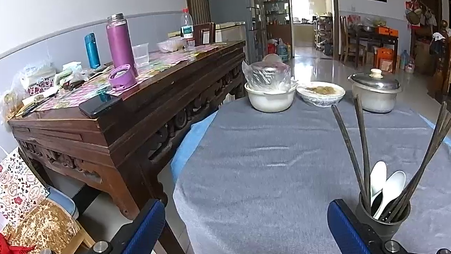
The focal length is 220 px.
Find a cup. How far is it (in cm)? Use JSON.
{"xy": [139, 50], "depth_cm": 75.9}
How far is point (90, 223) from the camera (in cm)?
106.9
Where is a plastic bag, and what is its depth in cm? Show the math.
Location: (269, 76)
Endpoints: (245, 77), (290, 74)
Apparent size = √((290 − 245)² + (77 − 74)²) = 45 px
Real size ≈ 15.1 cm
Depth = focal length × real size / apparent size = 220 × 15.1 / 45 = 73.8 cm
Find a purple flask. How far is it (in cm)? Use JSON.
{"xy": [117, 31], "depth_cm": 46.1}
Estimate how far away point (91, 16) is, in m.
1.059
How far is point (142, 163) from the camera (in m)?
0.462
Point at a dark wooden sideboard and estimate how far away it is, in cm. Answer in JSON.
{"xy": [117, 153], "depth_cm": 38.1}
